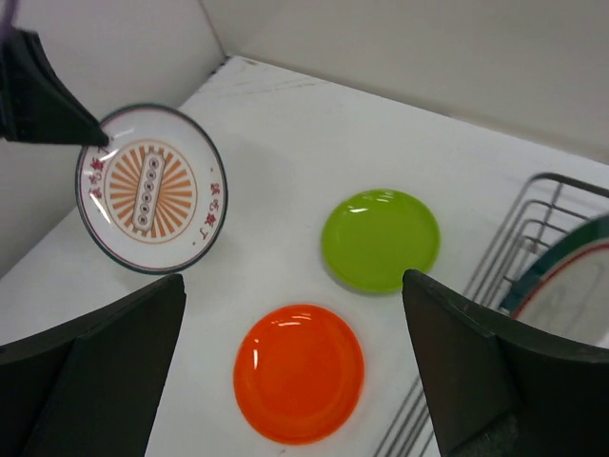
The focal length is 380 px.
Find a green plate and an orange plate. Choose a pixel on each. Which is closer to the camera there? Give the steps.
Green plate: pixel (382, 233), depth ≈ 49.7 cm
Orange plate: pixel (299, 366), depth ≈ 43.2 cm
Compare the depths: 43.2 < 49.7
Closer: orange plate
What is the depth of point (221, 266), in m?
0.532
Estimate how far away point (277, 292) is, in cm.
49.3
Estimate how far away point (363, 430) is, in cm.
39.0
